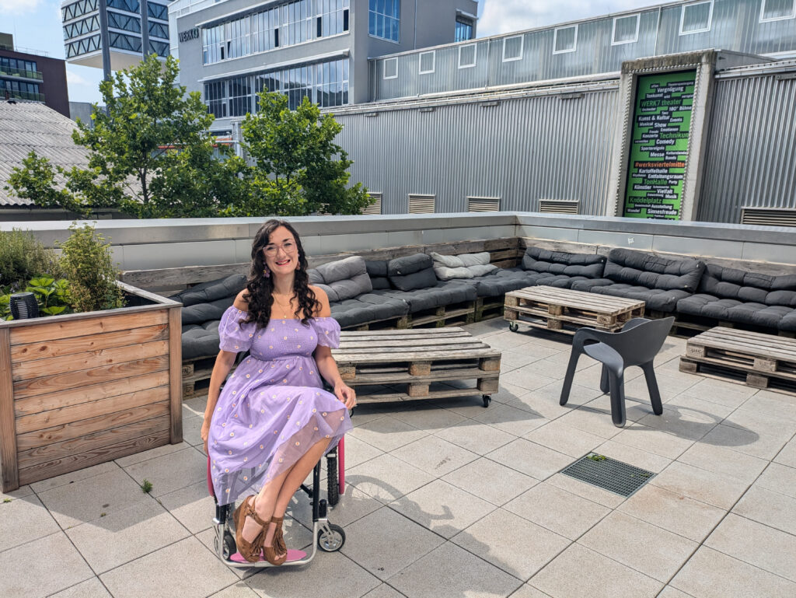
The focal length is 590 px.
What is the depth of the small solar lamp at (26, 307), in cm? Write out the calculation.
Edges: (9, 305), (38, 305)
Real size ≈ 18.9 cm
Size in pixels = 38 − 9 = 29 px
Depth = focal length × real size / size in pixels = 590 × 18.9 / 29 = 384.5 cm
